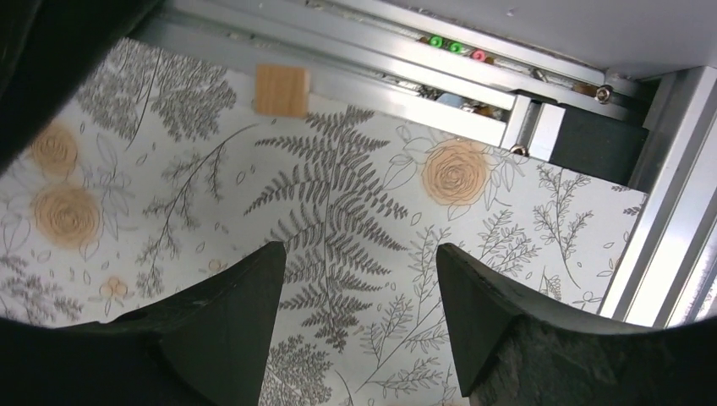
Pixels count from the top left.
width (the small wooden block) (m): 0.03
